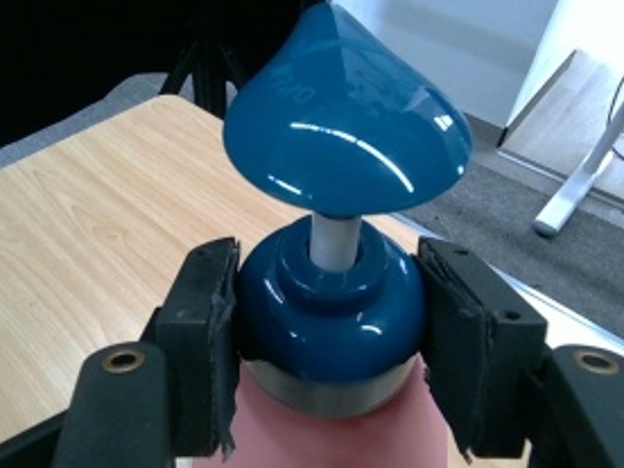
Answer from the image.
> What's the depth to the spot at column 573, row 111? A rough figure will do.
6 ft
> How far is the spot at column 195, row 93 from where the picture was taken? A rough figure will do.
5 ft
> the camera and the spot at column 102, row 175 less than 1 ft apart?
no
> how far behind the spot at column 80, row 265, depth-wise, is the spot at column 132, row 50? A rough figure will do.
3 ft
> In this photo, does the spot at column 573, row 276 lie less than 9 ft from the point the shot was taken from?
yes
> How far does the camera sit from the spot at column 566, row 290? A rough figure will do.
4 ft
